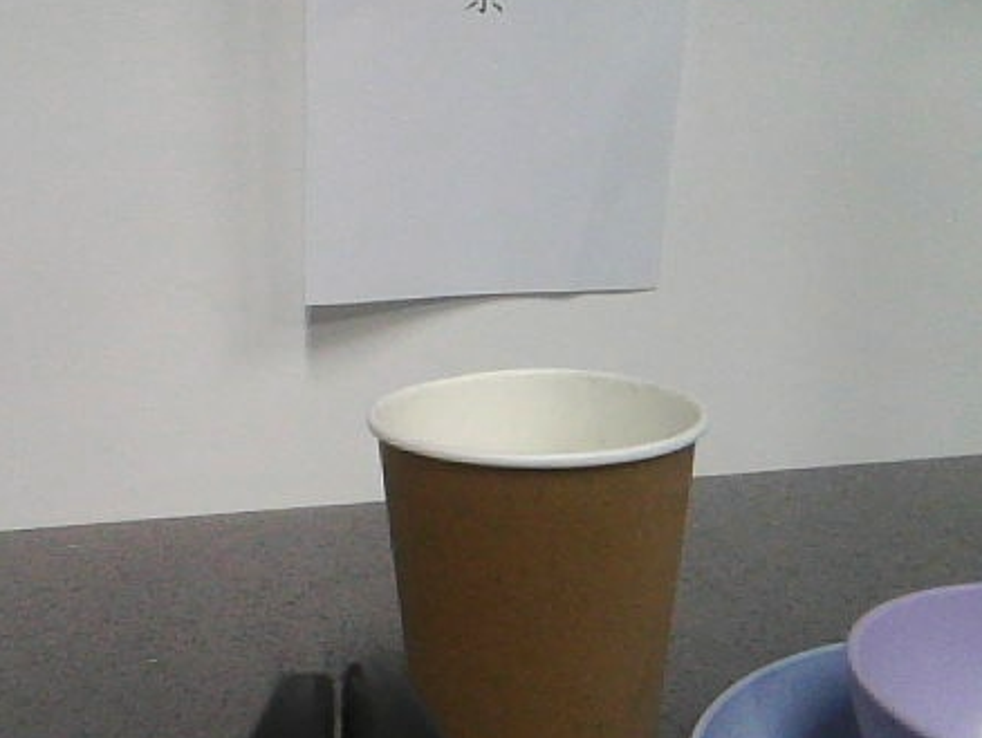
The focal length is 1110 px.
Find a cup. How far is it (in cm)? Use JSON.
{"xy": [536, 485], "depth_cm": 25.1}
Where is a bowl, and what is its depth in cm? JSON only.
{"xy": [960, 667], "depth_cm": 33.3}
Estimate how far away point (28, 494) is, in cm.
61.9
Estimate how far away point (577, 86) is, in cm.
58.1
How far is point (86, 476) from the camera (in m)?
0.620
